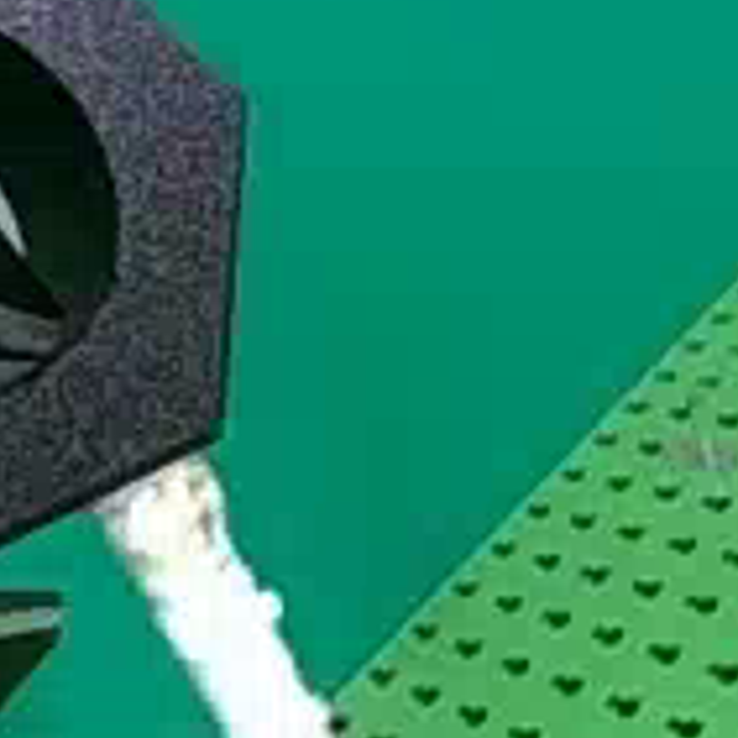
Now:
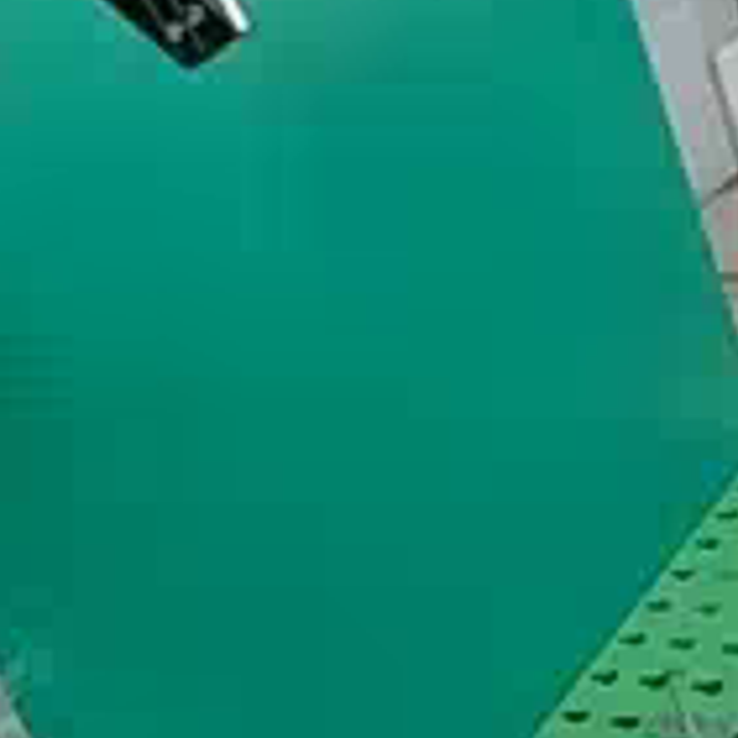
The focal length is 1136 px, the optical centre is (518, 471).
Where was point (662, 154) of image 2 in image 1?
out of view
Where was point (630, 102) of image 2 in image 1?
out of view
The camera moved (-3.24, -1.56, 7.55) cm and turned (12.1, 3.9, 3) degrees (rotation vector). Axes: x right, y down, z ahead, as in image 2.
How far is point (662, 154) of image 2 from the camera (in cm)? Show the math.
Match in image 1: out of view, so can't triangulate
Estimated depth: about 109.1 cm
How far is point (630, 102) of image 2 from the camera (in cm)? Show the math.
Match in image 1: out of view, so can't triangulate
Estimated depth: about 105.4 cm
